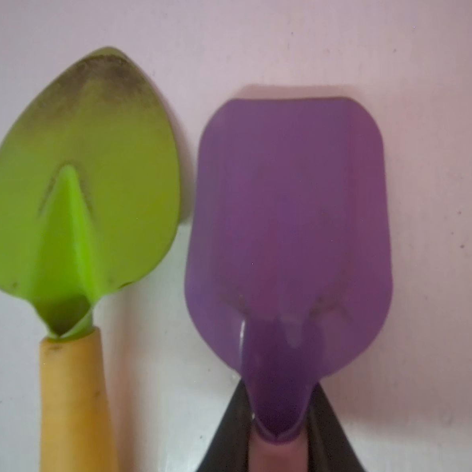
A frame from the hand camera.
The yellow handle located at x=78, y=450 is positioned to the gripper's left.
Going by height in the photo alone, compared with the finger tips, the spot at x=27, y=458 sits lower.
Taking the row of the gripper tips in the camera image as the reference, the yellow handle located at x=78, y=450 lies below it.
